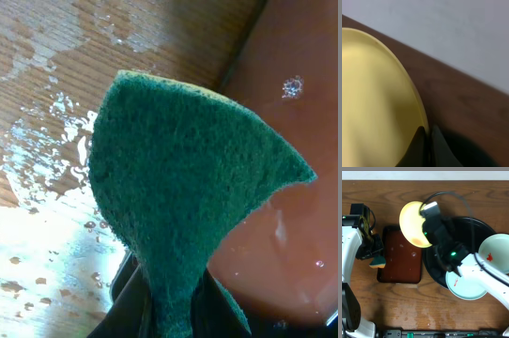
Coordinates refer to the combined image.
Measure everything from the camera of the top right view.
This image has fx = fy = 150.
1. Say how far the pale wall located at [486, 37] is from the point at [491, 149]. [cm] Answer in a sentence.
The straight-line distance between the pale wall located at [486, 37] and the point at [491, 149] is 27.5 centimetres.
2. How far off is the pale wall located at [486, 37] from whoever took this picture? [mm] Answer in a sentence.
In camera coordinates, the pale wall located at [486, 37] has a depth of 380 millimetres.
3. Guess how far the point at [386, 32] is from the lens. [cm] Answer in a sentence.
Looking through the camera, the point at [386, 32] is about 44.1 centimetres away.
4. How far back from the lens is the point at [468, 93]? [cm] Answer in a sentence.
From the viewpoint of this photo, the point at [468, 93] is 44.3 centimetres away.
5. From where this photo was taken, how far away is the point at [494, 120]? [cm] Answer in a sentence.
The range from the camera to the point at [494, 120] is 41.7 centimetres.
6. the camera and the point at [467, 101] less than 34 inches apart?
yes
